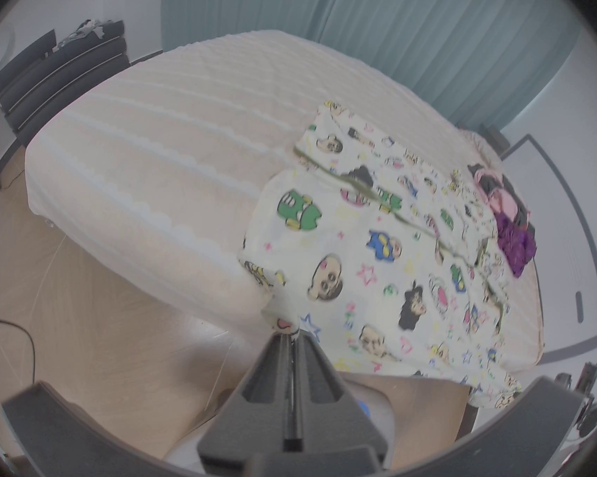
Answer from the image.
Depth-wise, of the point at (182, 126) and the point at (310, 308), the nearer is the point at (310, 308).
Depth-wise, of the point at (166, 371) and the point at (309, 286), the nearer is the point at (309, 286).
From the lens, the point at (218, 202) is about 18 centimetres away.
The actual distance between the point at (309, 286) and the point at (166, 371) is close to 57 centimetres.
